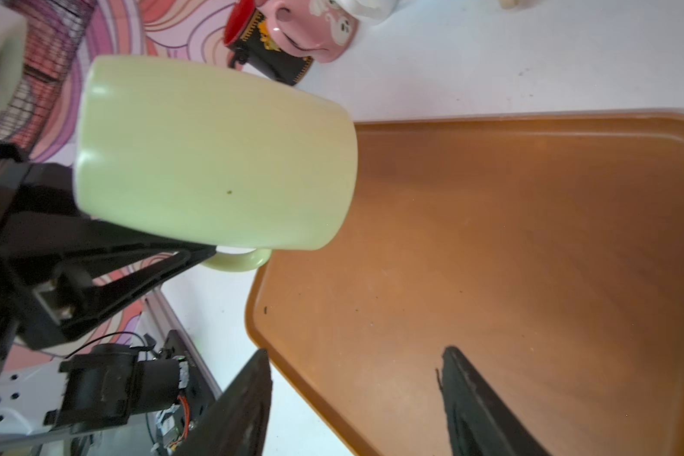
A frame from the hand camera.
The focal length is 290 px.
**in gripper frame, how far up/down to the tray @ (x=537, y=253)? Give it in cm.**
3.3 centimetres down

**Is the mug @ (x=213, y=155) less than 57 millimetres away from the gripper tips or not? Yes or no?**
no

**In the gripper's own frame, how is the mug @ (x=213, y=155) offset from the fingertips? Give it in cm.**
5.7 centimetres left, then 5.0 centimetres up, then 4.8 centimetres forward

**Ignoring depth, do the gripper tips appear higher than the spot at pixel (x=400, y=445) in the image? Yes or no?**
yes

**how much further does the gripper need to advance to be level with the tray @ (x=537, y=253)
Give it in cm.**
around 10.2 centimetres

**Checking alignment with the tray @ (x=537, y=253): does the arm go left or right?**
right

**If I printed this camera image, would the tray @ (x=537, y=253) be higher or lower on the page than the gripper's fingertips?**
higher

